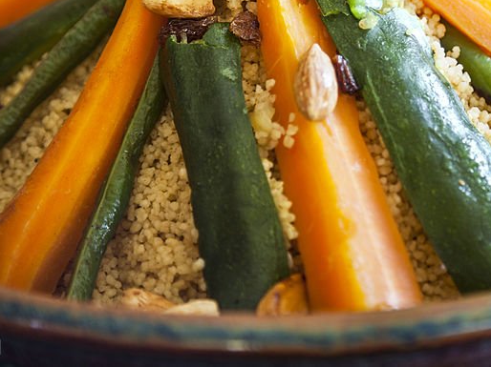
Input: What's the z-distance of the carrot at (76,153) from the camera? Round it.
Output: 41 centimeters
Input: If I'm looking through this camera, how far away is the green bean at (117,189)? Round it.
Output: 41 centimeters
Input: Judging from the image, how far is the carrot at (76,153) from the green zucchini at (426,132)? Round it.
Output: 10 centimeters
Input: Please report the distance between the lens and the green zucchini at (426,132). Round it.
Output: 40 centimeters
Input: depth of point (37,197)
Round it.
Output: 41 centimeters
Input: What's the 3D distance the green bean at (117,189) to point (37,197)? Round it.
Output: 2 centimeters
